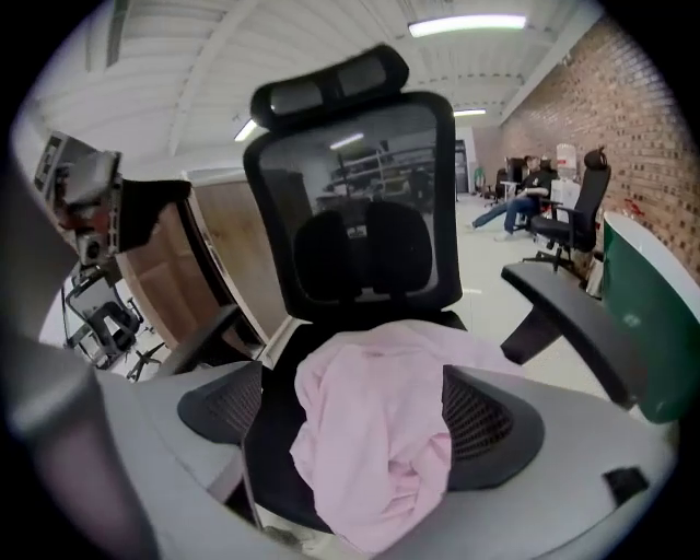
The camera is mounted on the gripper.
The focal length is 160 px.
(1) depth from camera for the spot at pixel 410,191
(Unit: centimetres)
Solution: 30.4 centimetres
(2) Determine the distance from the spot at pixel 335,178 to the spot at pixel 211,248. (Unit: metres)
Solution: 0.642 metres
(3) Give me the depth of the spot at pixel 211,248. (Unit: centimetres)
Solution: 58.6 centimetres
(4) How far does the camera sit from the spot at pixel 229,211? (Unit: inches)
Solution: 25.9 inches
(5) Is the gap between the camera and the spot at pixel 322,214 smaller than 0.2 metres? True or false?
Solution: false
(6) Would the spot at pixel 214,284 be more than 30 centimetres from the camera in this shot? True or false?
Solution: true
